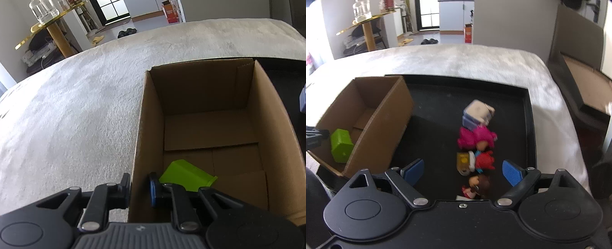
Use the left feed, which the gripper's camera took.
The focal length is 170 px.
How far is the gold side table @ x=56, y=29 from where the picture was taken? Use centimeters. 77.5
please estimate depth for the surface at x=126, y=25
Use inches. 87.0
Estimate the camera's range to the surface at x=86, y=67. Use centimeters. 53.5
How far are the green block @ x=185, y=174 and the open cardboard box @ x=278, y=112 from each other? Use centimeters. 11.0
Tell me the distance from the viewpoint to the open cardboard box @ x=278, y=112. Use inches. 5.1
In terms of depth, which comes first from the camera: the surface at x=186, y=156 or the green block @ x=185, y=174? green block @ x=185, y=174
